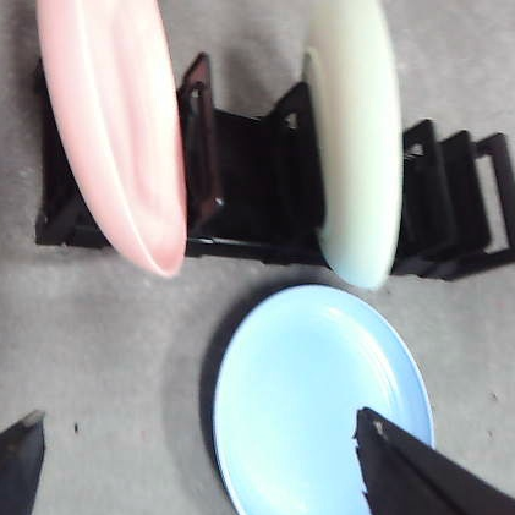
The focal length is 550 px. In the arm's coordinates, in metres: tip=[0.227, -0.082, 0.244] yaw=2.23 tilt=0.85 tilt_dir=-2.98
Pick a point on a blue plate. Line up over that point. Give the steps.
Blue plate: pixel (312, 357)
Spot straight below the gripper: (11, 477)
Offset right in the image ≈ 0.212 m
Offset up in the image ≈ 0.090 m
Image right, in the arm's axes = (cos(yaw), sin(yaw)) = (cos(2.23), sin(2.23)) = (-0.612, 0.790)
Image up, in the arm's axes = (-sin(yaw), cos(yaw)) = (-0.790, -0.612)
Move = offset right * image right + offset up * image up = 0.212 * (-0.612, 0.790) + 0.090 * (-0.790, -0.612) = (-0.201, 0.112) m
New position = tip + move = (0.227, -0.082) + (-0.201, 0.112) = (0.026, 0.030) m
Length of the move = sqrt((-0.201)^2 + 0.112^2) = 0.230 m
Lined up before the move (within 0.02 m)? 0.230 >= 0.02, so no
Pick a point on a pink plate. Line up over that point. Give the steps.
Pink plate: pixel (138, 182)
Spot straight below the gripper: (11, 477)
Offset right in the image ≈ 0.041 m
Offset up in the image ≈ 0.161 m
Image right, in the arm's axes = (cos(yaw), sin(yaw)) = (cos(2.23), sin(2.23)) = (-0.612, 0.790)
Image up, in the arm's axes = (-sin(yaw), cos(yaw)) = (-0.790, -0.612)
Move = offset right * image right + offset up * image up = 0.041 * (-0.612, 0.790) + 0.161 * (-0.790, -0.612) = (-0.152, -0.066) m
New position = tip + move = (0.227, -0.082) + (-0.152, -0.066) = (0.075, -0.148) m
Length of the move = sqrt((-0.152)^2 + (-0.066)^2) = 0.166 m
Lined up before the move (within 0.02 m)? 0.166 >= 0.02, so no
